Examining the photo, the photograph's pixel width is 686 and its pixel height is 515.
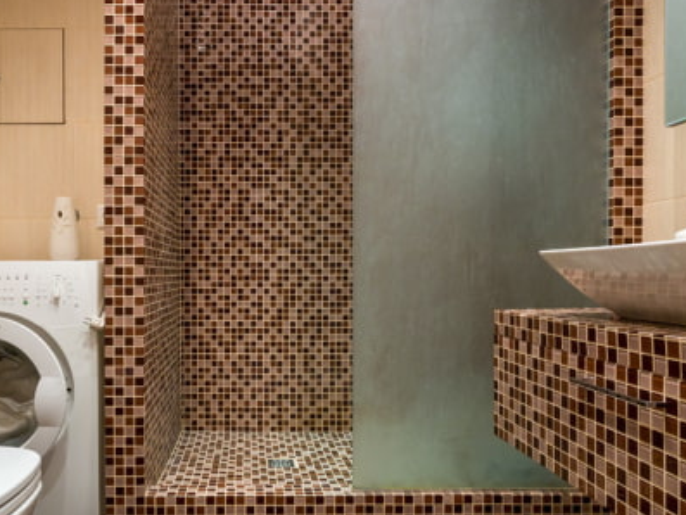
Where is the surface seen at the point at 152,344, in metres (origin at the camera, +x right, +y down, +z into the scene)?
(-0.62, 0.29, 2.07)

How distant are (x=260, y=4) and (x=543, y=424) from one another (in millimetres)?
2124

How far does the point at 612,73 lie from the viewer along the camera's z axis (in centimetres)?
212

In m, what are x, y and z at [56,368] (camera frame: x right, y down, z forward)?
(-0.87, 0.34, 1.88)

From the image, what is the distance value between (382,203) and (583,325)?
0.81 meters

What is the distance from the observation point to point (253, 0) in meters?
2.82

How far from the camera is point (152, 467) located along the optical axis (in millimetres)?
2005

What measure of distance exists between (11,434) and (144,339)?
538 mm

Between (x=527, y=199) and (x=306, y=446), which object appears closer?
(x=527, y=199)

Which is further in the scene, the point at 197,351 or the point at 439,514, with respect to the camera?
the point at 197,351

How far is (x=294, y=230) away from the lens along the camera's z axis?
2865 millimetres

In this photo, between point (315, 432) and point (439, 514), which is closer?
point (439, 514)

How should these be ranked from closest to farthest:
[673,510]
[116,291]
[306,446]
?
[673,510] < [116,291] < [306,446]

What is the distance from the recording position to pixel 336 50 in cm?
288

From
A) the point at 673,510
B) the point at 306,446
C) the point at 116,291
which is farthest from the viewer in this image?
the point at 306,446

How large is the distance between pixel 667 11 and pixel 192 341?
206cm

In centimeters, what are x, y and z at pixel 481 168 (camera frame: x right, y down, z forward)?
(41, -27, 205)

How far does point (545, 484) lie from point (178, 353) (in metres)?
1.48

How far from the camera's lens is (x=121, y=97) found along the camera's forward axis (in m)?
1.94

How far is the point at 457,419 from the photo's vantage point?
2051mm

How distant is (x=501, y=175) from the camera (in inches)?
80.9

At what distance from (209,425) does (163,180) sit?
1.12m

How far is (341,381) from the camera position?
9.51 ft
